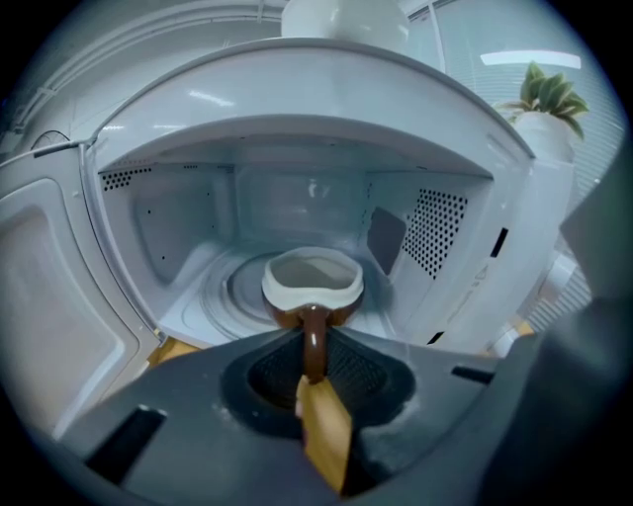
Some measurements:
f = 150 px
Tell me how far into the scene pixel (224, 232) sits, measured from the camera. [inches]
11.7 inches
Depth-wise, pixel (319, 379) or pixel (250, 204): which comes first?
pixel (319, 379)
Is a brown cup visible? True or false?
true
